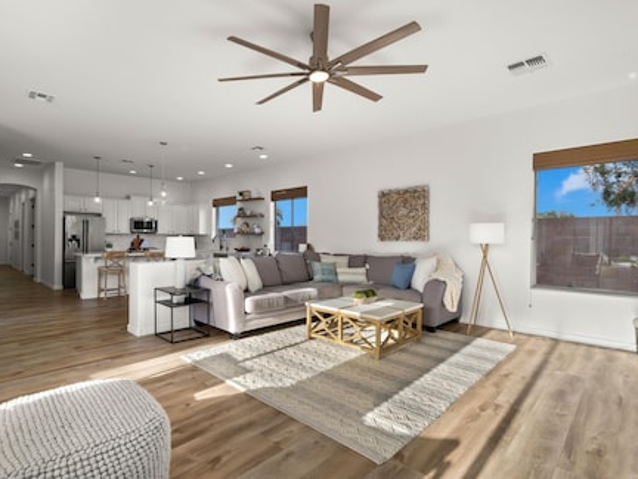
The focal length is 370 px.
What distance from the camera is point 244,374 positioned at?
10.0ft

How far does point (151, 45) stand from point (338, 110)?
239 cm

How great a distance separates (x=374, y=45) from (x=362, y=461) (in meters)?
2.51

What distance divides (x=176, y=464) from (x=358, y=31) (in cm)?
310

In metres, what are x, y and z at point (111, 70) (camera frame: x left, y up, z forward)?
(1.94, 1.57, 3.25)

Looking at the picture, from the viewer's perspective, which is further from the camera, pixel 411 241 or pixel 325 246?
pixel 325 246

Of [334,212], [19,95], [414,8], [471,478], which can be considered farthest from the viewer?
[334,212]

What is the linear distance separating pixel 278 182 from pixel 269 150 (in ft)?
4.25

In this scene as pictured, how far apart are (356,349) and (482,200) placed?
8.91 ft

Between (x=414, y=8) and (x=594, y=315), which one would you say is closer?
(x=414, y=8)

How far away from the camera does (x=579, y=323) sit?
14.8ft

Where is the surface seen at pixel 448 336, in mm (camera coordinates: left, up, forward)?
(-1462, -1127, 4531)

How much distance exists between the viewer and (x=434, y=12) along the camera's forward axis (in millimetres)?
2691

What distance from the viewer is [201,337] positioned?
4.13m

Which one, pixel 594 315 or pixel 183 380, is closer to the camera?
pixel 183 380

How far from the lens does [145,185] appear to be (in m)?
9.15

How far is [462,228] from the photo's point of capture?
5334 millimetres

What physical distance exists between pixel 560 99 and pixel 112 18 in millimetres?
4670

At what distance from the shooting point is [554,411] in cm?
271

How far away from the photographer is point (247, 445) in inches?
81.4

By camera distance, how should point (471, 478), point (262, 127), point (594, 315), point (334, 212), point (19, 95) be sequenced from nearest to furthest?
point (471, 478) < point (19, 95) < point (594, 315) < point (262, 127) < point (334, 212)

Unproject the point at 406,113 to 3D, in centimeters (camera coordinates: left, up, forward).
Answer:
(-106, 158, 482)

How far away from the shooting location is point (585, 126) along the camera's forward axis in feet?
14.7
